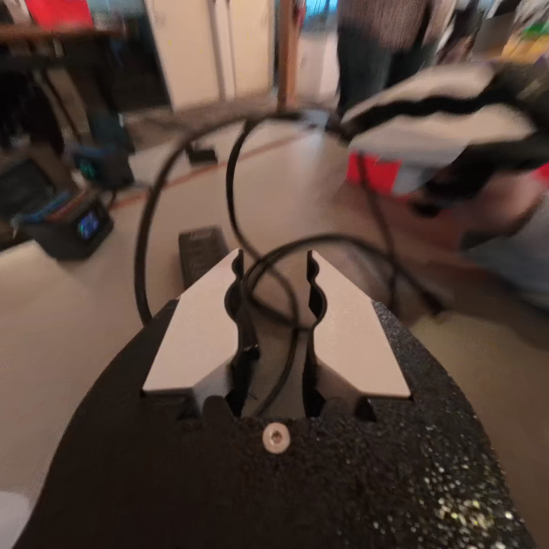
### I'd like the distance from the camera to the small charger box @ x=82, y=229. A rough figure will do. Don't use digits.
Twenty-six centimetres.

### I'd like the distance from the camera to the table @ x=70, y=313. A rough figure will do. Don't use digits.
Twenty-two centimetres.

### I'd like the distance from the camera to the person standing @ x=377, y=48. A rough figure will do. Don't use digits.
Ninety-nine centimetres.

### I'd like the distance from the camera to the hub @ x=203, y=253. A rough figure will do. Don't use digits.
Twenty-five centimetres.

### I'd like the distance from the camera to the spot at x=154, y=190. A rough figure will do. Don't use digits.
Eighteen centimetres.

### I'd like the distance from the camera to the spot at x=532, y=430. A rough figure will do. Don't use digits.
Sixteen centimetres.

